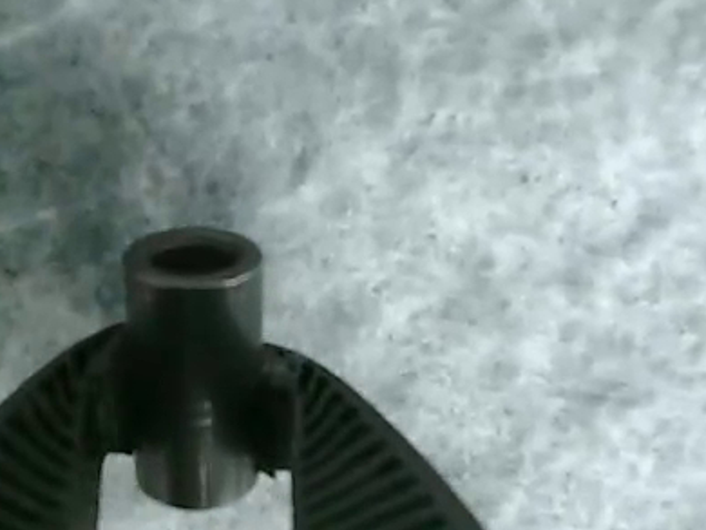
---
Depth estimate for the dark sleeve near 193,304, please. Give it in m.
0.105 m
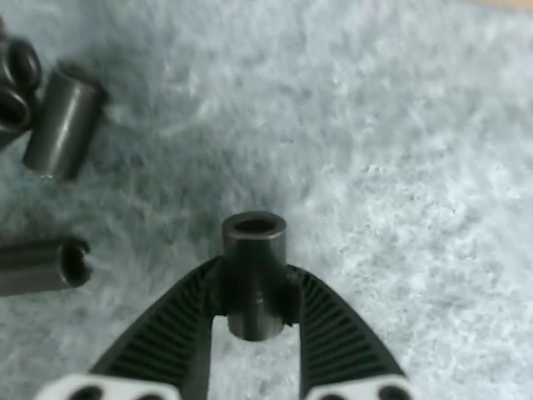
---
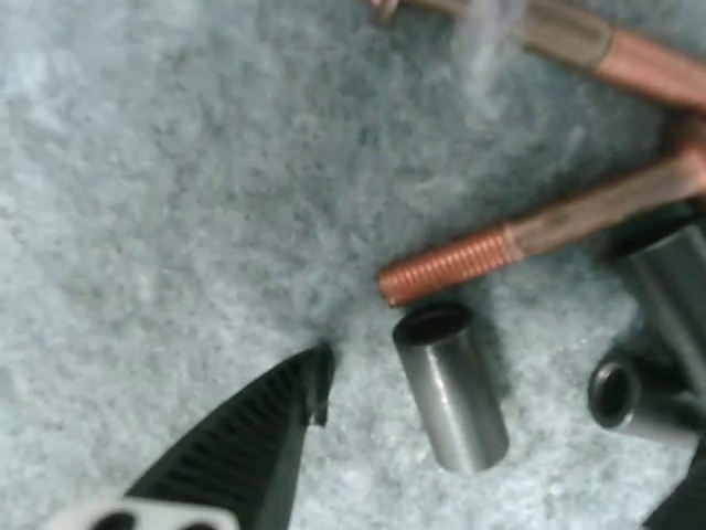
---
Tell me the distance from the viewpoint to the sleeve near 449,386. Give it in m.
0.111 m
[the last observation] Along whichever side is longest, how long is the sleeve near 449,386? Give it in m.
0.041 m
